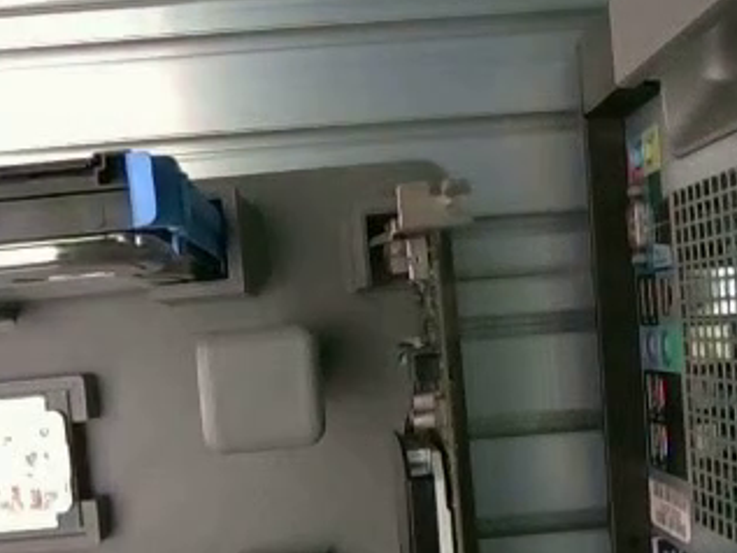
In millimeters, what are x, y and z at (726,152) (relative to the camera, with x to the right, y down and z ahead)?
(103, -35, 268)

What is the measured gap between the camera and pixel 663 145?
31.5cm

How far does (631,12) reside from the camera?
29.7 cm

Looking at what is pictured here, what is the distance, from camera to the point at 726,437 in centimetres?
27.7

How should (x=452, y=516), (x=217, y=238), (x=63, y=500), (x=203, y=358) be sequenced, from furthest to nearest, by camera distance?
1. (x=63, y=500)
2. (x=217, y=238)
3. (x=452, y=516)
4. (x=203, y=358)

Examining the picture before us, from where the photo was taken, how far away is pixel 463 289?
36.5 centimetres

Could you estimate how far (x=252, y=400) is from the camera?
21.4cm

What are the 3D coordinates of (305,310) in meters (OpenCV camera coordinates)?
(-0.025, 0.014, 0.356)

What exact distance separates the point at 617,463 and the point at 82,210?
0.229 metres

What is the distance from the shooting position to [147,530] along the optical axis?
349 millimetres

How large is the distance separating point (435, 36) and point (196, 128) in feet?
0.332

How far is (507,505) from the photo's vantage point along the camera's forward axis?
0.361 meters

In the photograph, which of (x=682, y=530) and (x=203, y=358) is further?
(x=682, y=530)

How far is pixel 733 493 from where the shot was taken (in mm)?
273

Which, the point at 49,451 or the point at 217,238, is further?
the point at 49,451

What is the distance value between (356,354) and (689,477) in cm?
12.9

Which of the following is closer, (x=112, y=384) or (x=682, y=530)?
(x=682, y=530)

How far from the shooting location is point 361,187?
0.360m

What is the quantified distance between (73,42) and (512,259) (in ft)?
0.636

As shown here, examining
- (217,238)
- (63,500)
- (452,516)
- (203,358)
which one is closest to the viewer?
(203,358)

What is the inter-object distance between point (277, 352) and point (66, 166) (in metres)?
0.064

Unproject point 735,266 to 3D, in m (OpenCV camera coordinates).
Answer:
(0.105, -0.003, 0.265)

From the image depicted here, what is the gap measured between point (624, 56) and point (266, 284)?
0.500 feet
